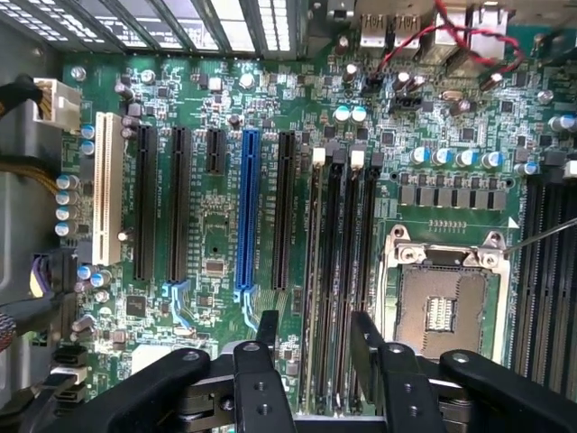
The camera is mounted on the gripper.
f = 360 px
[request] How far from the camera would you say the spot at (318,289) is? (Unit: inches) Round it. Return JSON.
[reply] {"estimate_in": 8}
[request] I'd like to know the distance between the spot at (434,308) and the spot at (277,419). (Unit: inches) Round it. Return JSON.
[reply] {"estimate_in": 6}
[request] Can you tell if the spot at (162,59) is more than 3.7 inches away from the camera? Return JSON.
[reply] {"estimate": true}
